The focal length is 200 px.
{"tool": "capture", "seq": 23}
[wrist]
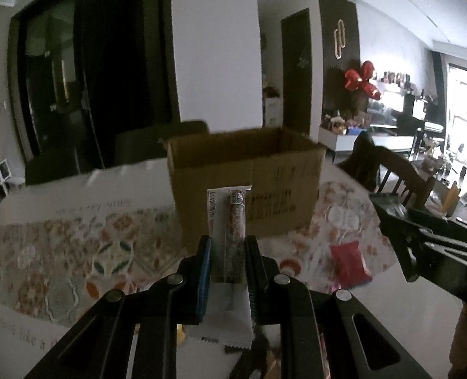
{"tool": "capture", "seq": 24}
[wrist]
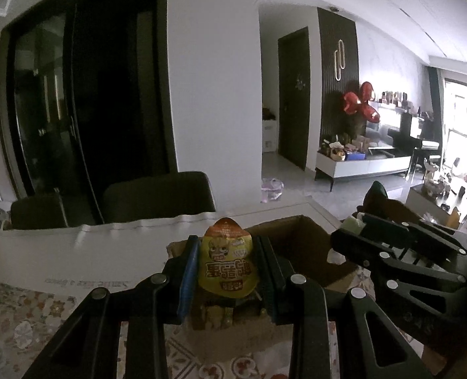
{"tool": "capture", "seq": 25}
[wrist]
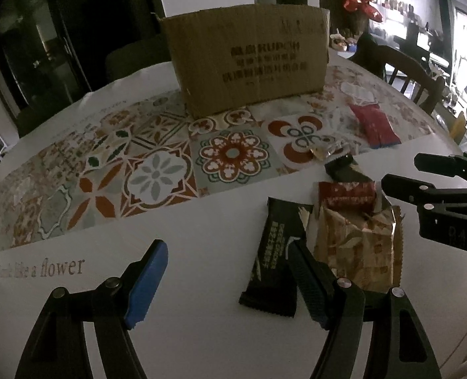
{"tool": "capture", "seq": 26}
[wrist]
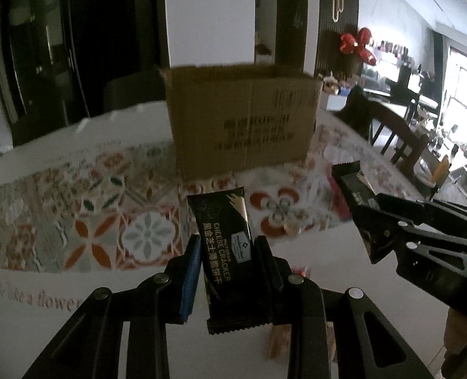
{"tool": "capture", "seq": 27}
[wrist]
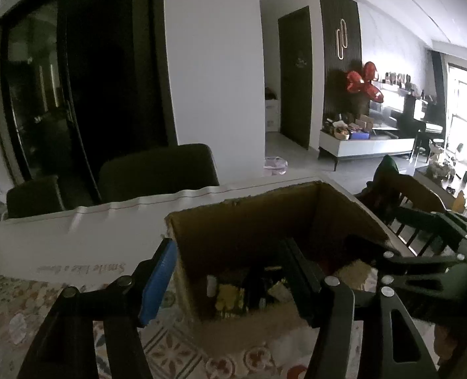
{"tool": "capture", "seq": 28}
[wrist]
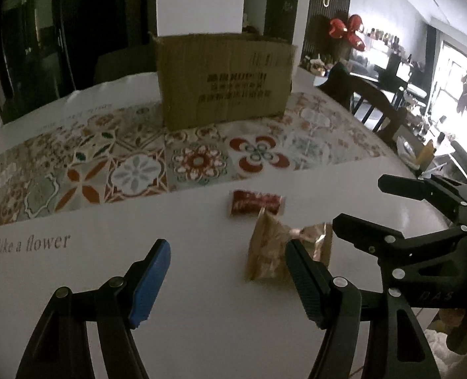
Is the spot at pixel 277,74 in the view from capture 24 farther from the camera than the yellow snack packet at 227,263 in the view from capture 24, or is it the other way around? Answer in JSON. {"result": "spot at pixel 277,74 in the view from capture 24"}
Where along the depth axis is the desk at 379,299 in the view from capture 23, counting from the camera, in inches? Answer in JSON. {"result_in": 8.1}
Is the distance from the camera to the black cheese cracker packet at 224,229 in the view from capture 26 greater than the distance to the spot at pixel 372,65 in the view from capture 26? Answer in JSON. {"result": false}
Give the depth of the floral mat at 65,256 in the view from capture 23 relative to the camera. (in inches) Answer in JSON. {"result_in": 11.3}
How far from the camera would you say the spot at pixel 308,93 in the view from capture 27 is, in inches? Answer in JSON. {"result_in": 93.9}
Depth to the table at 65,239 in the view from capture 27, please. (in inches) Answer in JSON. {"result_in": 15.2}
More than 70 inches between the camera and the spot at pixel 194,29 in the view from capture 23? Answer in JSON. {"result": false}
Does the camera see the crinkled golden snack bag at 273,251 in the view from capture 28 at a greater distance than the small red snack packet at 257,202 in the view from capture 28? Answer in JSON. {"result": false}
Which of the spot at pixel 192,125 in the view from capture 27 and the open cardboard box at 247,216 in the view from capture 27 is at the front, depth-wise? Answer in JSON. {"result": "open cardboard box at 247,216 in the view from capture 27"}
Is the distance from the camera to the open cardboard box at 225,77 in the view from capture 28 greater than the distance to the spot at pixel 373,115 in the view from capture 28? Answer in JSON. {"result": false}
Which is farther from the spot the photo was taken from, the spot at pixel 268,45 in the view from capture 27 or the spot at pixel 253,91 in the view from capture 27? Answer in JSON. {"result": "spot at pixel 268,45 in the view from capture 27"}
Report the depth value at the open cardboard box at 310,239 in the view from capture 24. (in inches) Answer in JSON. {"result_in": 12.6}
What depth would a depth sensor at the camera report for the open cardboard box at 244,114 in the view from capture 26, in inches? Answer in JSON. {"result_in": 10.1}
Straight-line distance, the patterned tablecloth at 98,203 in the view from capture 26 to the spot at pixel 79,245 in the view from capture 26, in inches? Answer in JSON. {"result_in": 3.2}
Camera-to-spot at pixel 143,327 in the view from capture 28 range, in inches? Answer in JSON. {"result_in": 5.2}
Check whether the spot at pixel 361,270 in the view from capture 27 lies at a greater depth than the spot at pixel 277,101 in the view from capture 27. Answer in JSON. {"result": false}
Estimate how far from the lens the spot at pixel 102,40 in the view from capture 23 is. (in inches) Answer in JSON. {"result_in": 38.1}
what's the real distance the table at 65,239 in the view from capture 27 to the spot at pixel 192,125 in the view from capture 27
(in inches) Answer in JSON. {"result_in": 38.8}
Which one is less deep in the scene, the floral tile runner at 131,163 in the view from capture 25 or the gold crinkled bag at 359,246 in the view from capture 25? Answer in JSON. {"result": "gold crinkled bag"}
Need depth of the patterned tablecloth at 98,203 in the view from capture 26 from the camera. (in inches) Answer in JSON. {"result_in": 10.7}
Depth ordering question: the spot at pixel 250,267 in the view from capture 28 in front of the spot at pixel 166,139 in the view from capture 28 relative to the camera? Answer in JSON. {"result": true}
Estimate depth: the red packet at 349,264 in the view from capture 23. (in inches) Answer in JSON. {"result_in": 9.8}
